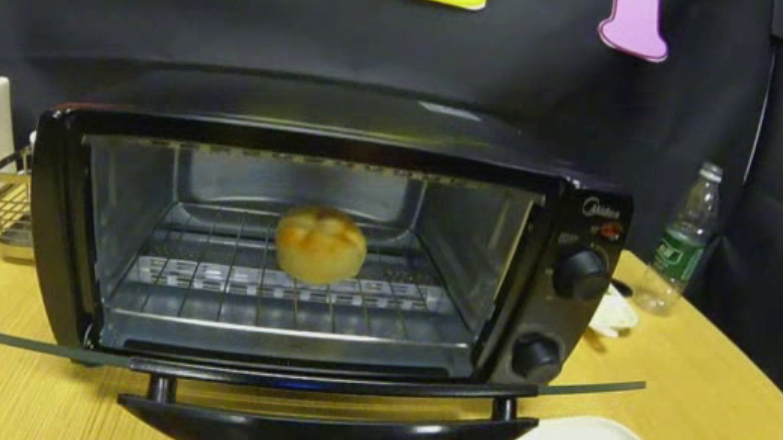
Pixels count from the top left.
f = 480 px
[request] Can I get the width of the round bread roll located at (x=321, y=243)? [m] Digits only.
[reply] 0.06
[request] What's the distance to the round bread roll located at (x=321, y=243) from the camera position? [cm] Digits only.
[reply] 32
